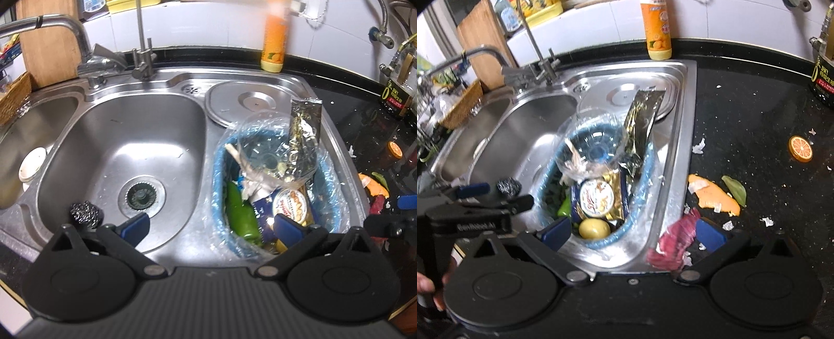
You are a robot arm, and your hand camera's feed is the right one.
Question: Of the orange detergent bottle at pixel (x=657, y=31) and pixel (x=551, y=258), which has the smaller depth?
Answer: pixel (x=551, y=258)

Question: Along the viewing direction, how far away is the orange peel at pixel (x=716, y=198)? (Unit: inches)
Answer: 8.0 inches

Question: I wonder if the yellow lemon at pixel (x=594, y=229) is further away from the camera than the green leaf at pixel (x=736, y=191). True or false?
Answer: true

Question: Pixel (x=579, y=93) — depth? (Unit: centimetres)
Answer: 41.9 centimetres

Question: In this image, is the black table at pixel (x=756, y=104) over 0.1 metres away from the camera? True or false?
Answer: true

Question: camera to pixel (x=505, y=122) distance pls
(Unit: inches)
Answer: 18.7 inches

